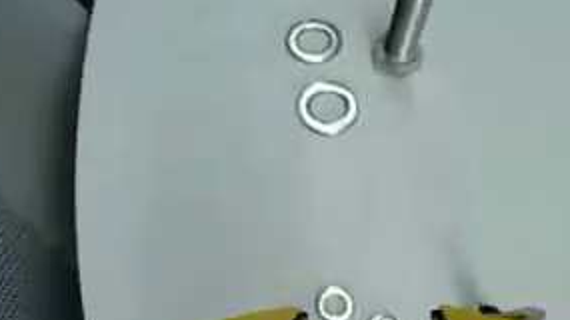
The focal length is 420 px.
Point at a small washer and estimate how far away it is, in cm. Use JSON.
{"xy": [315, 57], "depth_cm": 27.2}
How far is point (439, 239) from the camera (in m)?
0.224
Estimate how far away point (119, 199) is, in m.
0.214
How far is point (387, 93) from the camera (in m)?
0.264
